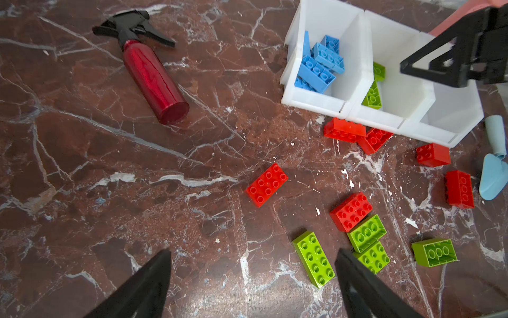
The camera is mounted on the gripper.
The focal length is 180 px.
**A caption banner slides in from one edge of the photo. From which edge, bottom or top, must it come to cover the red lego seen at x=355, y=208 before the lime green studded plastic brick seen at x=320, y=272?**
Top.

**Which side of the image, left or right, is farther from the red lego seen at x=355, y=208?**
Left.

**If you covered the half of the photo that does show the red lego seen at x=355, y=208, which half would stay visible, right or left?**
Left.

